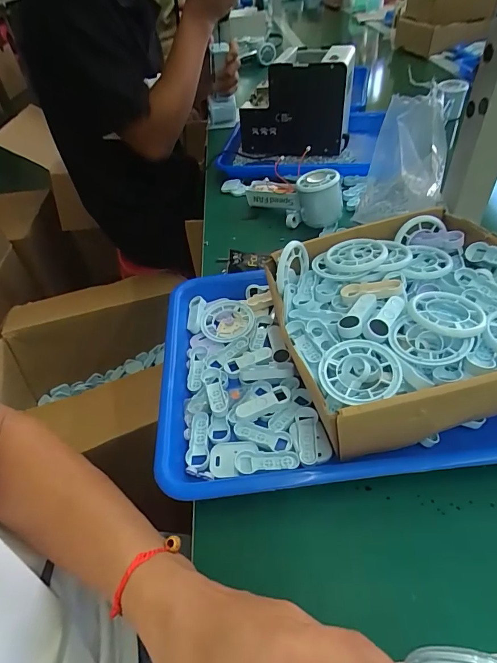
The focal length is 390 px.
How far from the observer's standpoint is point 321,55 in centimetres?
64.4

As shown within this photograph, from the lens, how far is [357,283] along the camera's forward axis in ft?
1.157

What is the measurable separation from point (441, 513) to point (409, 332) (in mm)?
134

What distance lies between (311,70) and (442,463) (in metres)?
0.595

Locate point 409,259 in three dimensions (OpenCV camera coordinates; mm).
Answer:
(146, -65, 353)

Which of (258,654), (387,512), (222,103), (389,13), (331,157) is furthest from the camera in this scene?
(389,13)

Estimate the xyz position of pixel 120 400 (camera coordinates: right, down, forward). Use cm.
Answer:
(-23.5, 12.6, 71.5)

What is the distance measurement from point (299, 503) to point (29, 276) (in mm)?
1234

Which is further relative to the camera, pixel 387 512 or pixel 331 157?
pixel 331 157

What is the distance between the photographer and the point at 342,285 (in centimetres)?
35.7

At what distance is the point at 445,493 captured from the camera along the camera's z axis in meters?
0.288

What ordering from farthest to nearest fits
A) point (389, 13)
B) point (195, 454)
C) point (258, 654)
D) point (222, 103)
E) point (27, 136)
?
point (389, 13), point (27, 136), point (222, 103), point (195, 454), point (258, 654)

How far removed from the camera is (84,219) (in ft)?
4.118

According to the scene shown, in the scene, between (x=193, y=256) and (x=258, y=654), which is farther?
(x=193, y=256)

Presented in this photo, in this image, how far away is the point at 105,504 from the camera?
0.264 metres

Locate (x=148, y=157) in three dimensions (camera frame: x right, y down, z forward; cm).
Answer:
(-19.8, -34.3, 77.1)

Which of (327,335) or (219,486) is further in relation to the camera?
(327,335)

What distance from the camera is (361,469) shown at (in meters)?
0.280

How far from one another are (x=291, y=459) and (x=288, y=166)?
49.1 cm

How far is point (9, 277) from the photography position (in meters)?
1.205

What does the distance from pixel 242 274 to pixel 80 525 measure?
294mm

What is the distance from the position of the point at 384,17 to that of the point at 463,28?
56.2 centimetres

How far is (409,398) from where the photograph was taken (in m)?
0.252
